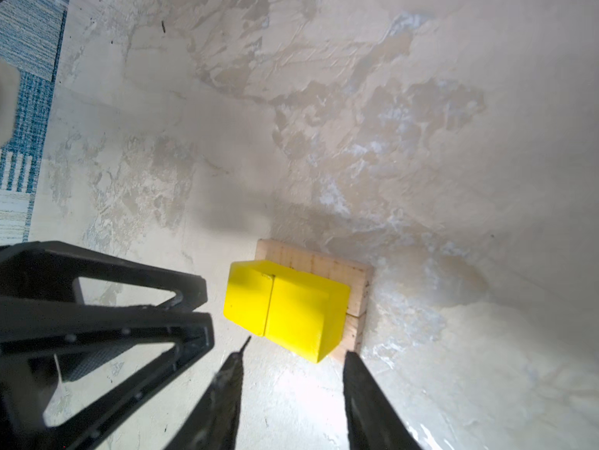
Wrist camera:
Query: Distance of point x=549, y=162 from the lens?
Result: 11.6 centimeters
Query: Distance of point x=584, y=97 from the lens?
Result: 11.2 centimeters
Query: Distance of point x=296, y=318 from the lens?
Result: 12.4 centimeters
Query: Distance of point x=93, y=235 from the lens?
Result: 32.9 centimeters
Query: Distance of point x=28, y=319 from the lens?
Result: 7.7 centimeters
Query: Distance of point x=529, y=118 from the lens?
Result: 12.0 centimeters
